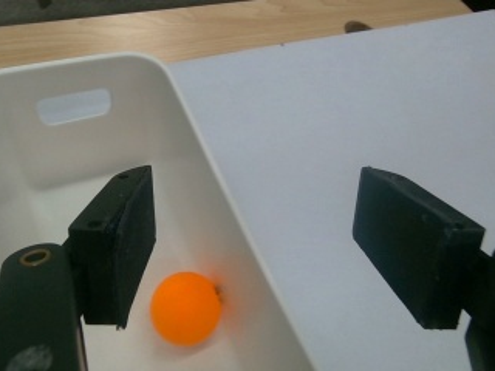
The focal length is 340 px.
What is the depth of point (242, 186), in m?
0.275
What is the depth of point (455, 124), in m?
0.364
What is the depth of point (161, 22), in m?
0.385
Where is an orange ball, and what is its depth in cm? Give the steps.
Position in the image: (186, 306)
Edges: (186, 272), (186, 345)
Size in the image = 345 - 272 = 73 px
Physical size ~ 4.1 cm
Depth = focal length * physical size / size in the image = 340 * 4.1 / 73 = 19.1 cm
